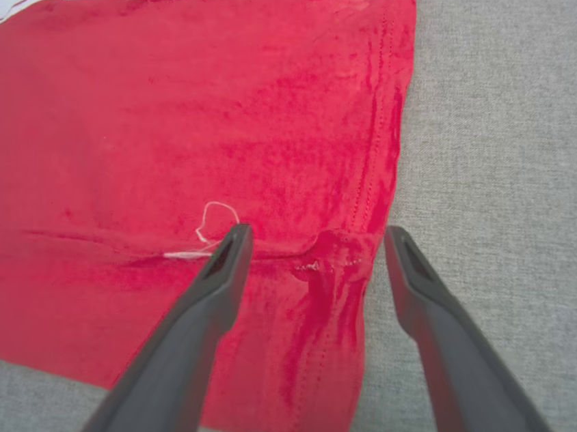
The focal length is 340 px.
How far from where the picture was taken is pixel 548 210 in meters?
0.137

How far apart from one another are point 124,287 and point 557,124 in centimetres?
22.0

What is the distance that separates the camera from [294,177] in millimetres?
162

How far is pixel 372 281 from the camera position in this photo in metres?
0.142

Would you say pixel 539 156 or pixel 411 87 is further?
pixel 411 87

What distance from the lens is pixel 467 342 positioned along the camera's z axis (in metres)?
0.065

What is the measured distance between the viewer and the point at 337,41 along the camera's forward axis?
18.6 cm

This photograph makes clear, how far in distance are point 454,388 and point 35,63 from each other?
1.038ft

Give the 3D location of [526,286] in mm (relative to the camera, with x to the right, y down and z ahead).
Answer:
(95, 28, 129)

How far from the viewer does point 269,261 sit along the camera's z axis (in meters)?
0.146

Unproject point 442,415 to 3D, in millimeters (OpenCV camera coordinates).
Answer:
(30, 39, 65)

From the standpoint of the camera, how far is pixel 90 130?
201 millimetres

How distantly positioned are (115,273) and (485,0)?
26.0 cm

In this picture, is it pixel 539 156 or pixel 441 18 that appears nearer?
pixel 539 156

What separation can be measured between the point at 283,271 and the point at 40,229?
5.41 inches

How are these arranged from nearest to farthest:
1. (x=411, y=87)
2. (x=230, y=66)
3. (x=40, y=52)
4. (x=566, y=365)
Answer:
(x=566, y=365), (x=411, y=87), (x=230, y=66), (x=40, y=52)

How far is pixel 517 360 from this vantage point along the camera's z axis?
0.122m

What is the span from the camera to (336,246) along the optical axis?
139mm

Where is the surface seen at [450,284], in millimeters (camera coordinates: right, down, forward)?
(67, 28, 135)

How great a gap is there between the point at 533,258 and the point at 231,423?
0.137 meters

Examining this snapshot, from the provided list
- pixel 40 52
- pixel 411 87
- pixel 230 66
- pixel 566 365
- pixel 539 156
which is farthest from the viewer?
pixel 40 52

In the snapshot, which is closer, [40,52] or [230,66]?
[230,66]

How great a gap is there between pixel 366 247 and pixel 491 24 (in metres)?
0.157
